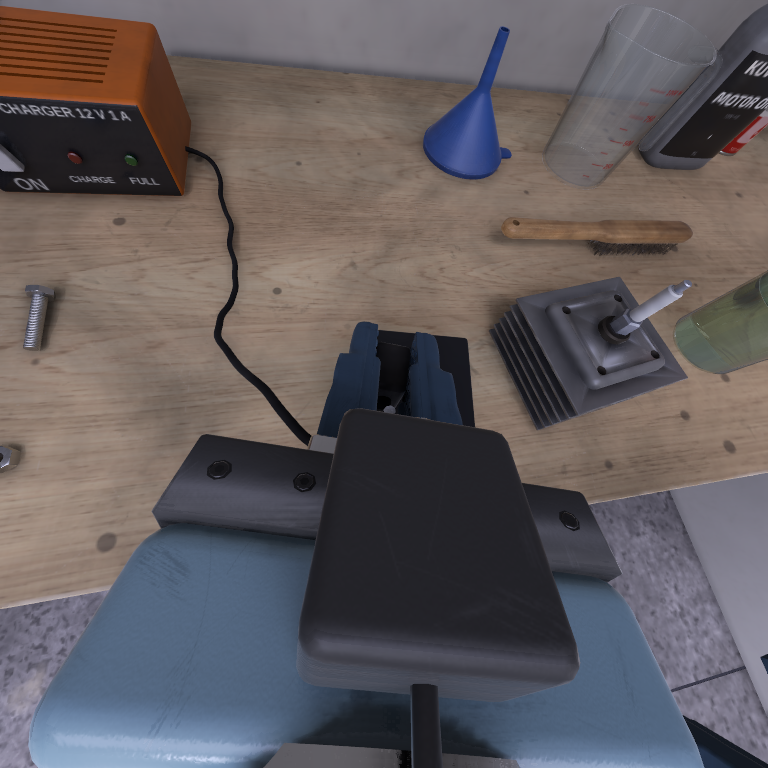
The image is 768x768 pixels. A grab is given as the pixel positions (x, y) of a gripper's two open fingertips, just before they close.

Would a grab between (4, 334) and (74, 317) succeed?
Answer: Yes

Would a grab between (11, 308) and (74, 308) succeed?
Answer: Yes

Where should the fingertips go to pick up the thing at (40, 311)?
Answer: [[19, 320], [60, 321]]

